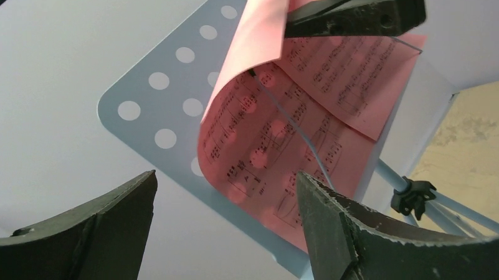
<question>How far must the end effector move forward until its tips are level with the printed page @ (352,71)?
Options: 22.0 centimeters | 11.1 centimeters</question>
<answer>22.0 centimeters</answer>
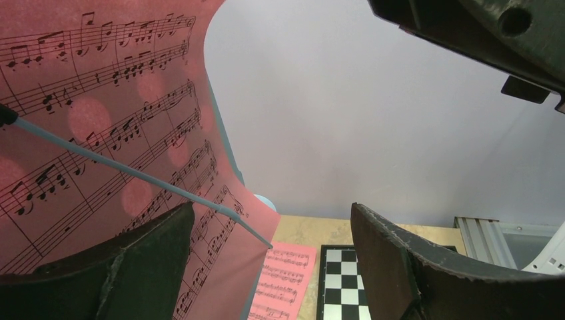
<question>How far must the end effector move forward until its tips are level with the pink page @ (104,80)?
Options: 5.4 centimeters | 3.2 centimeters</question>
<answer>3.2 centimeters</answer>
